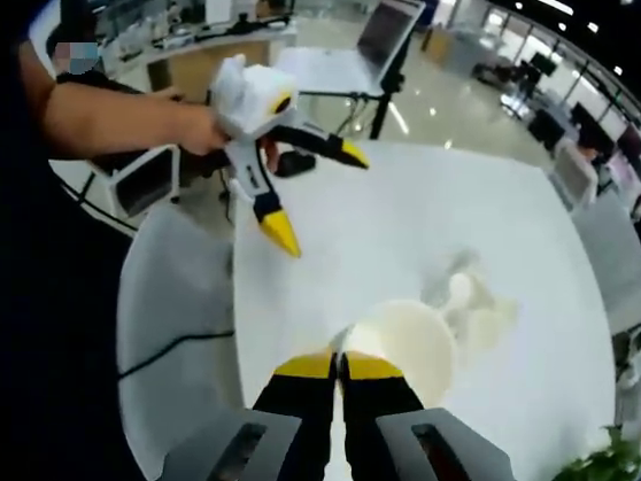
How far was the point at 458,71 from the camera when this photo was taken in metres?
3.255

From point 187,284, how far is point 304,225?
0.235 metres

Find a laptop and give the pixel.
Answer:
(387,35)

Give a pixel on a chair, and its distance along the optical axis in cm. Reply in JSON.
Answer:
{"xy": [146, 184], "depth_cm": 70.8}

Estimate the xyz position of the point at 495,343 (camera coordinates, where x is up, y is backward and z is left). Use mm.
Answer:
(-163, -285, -272)

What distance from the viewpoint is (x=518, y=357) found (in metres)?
0.344

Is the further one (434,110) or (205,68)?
(434,110)

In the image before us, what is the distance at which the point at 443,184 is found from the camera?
0.556m

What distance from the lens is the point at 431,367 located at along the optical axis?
0.114 m

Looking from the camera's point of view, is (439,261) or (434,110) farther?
(434,110)

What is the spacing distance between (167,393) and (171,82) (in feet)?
6.693

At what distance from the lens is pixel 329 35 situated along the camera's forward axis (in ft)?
10.931

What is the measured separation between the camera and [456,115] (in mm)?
2605

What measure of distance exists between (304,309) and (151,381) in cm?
26.0

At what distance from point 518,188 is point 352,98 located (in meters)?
0.630

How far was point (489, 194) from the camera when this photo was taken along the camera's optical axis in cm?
56.6

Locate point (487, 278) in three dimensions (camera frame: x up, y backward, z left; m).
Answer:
(-0.081, -0.433, -0.359)

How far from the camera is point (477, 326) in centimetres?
29.9

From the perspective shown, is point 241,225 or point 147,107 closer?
point 147,107
